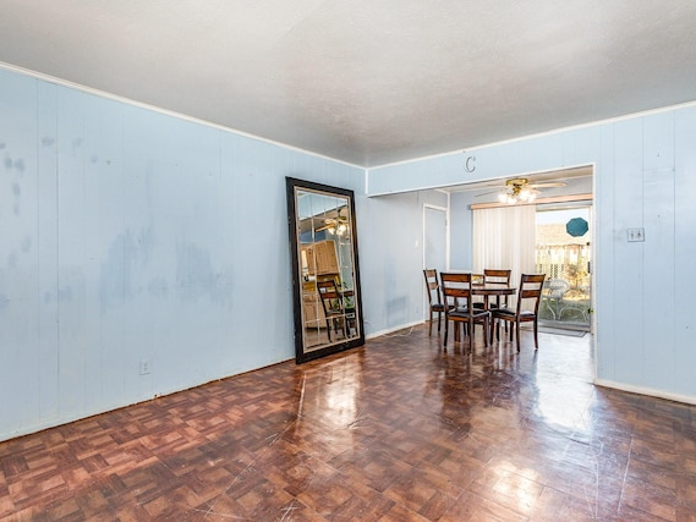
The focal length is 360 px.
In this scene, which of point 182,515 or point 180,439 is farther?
point 180,439

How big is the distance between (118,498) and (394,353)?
3088 millimetres

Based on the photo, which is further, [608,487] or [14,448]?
[14,448]

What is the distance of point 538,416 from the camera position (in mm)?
2665

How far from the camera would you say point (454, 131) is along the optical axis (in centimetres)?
358

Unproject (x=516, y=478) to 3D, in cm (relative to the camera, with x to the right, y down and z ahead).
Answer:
(90, 116, 191)

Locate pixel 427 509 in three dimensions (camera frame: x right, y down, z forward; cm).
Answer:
(37, 116, 169)

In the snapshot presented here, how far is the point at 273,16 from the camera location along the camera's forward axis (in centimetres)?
185

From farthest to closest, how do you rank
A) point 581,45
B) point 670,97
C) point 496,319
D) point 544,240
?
point 544,240 → point 496,319 → point 670,97 → point 581,45

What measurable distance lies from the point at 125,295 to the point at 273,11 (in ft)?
7.64

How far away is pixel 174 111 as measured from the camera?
125 inches

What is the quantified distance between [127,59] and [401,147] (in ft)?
8.92

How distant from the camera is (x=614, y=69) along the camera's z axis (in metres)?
2.35

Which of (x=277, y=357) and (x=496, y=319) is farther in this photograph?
(x=496, y=319)

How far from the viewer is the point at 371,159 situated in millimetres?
4699

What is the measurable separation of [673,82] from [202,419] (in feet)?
13.7

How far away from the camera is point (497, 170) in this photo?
3918 millimetres

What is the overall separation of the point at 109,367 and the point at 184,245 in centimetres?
112

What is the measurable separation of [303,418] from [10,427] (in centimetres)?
191

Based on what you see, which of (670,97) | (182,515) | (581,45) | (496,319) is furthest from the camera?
(496,319)

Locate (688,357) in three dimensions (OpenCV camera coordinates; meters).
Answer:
(2.81, 0.80, 2.94)

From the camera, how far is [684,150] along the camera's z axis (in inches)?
116

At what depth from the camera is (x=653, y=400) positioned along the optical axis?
9.79 ft
